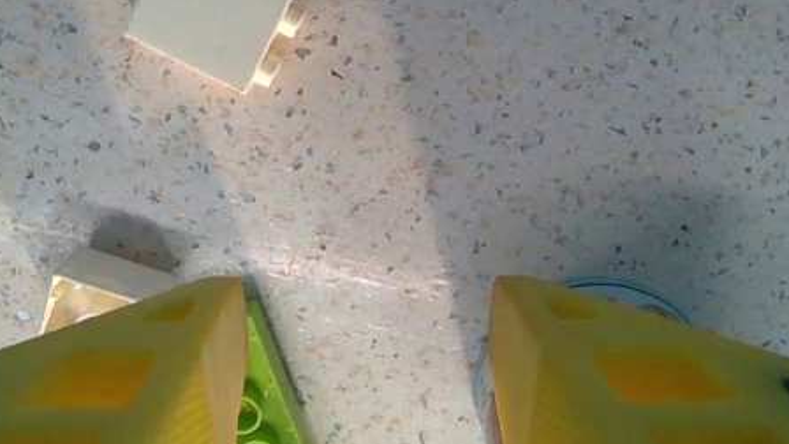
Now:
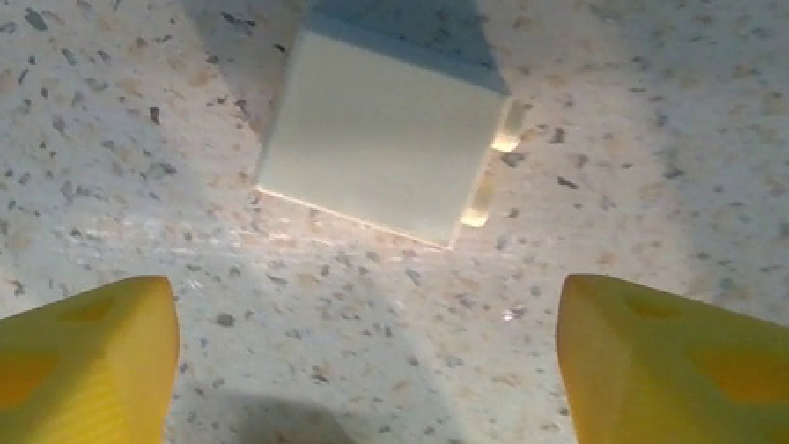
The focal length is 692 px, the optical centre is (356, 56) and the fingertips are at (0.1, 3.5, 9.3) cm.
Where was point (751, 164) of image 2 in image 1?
[457, 78]
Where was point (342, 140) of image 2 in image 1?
[183, 10]
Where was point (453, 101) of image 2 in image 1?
out of view
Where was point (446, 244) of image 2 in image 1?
[242, 90]
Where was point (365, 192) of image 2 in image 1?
[193, 48]
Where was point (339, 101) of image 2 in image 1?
out of view
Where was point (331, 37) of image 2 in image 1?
out of view
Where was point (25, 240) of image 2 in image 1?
out of view
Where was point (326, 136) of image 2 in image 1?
[173, 6]
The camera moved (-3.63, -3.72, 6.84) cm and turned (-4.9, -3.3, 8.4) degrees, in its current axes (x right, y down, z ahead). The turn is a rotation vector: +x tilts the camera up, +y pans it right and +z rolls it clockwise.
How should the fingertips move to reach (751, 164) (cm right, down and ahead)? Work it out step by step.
In image 1: (457, 78)
Lens distortion: small
Corrected for the turn = (457, 78) rotated by (4.9, 3.3, -8.4) degrees = (496, 1)
Shift in x = 496 - 751 = -255 px
Pixels from centre = 496 - 356 = 140 px
Depth = (focal length * move right - pixels from centre * move ahead) / shift = (692 * (-3.63) - 140 * 6.84) / (-255) = (-2511.96 - 957.6) / (-255) = -3469.56 / (-255) = 13.6 cm
Right of the camera = (x - centre x) * depth / focal length = (751 - 356) * 13.6 / 692 = 7.8 cm
Down from the camera = (y - centre y) * depth / focal length = (164 - 56) * 13.6 / 692 = 2.1 cm
From the fingertips = (right, down, depth) - fingertips = (7.8, 2.1, 13.6) - (0.1, 3.5, 9.3) = (7.7, -1.4, 4.3) cm
Would the fingertips close on that exact spot? no
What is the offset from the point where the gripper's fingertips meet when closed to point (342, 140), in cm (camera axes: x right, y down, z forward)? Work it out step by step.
In image 1: (183, 10)
Lens distortion: small
Corrected for the turn = (183, 10) rotated by (4.9, 3.3, -8.4) degrees = (214, -26)
Shift in y = -26 - 140 = -166 px
Pixels from centre = -26 - 56 = -82 px
Depth = (focal length * move down - pixels from centre * move ahead) / shift = (692 * (-3.72) - (-82) * 6.84) / (-166) = (-2574.24 - (-560.88)) / (-166) = -2013.36 / (-166) = 12.1 cm
Right of the camera = (x - centre x) * depth / focal length = (342 - 356) * 12.1 / 692 = -0.2 cm
Down from the camera = (y - centre y) * depth / focal length = (140 - 56) * 12.1 / 692 = 1.5 cm
From the fingertips = (right, down, depth) - fingertips = (-0.2, 1.5, 12.1) - (0.1, 3.5, 9.3) = (-0.3, -2.0, 2.8) cm
Would the fingertips close on that exact spot? no
